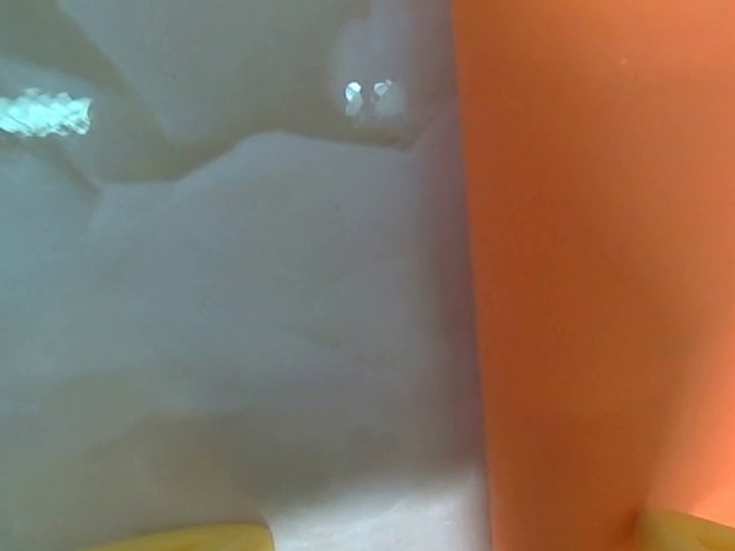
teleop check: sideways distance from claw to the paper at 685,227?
right by 3.2 centimetres
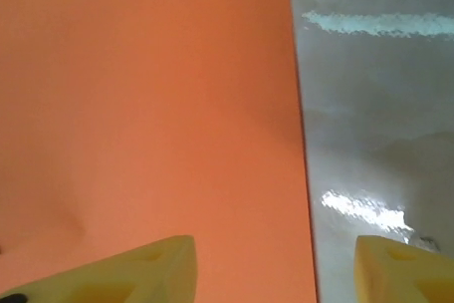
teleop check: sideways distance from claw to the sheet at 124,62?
left by 5.7 centimetres
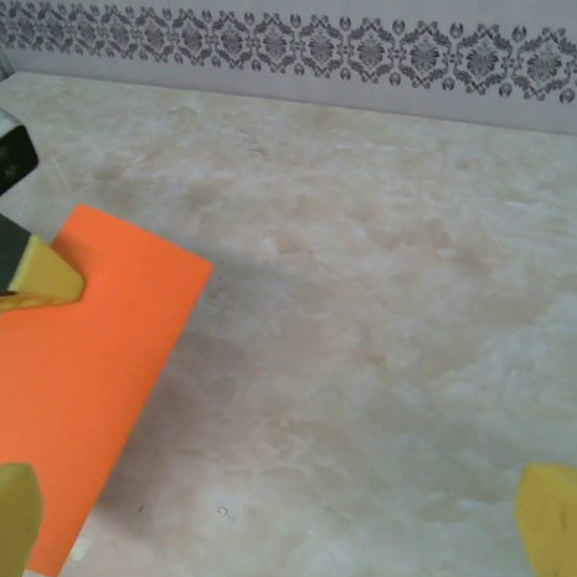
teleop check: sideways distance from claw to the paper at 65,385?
left by 10.9 centimetres
